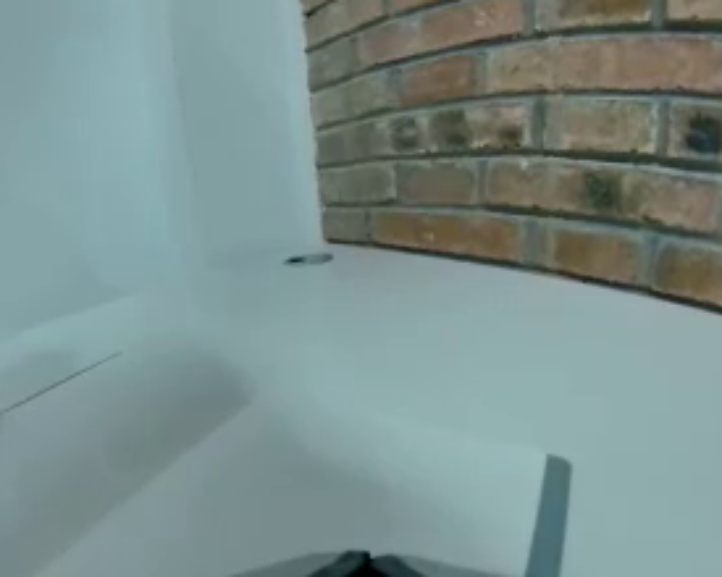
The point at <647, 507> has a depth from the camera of 4.6 in.
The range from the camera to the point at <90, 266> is 18.1 in.
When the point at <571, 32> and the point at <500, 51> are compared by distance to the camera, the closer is the point at <571, 32>.
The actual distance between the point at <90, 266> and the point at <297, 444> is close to 17.4 in.
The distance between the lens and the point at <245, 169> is 22.5 in.
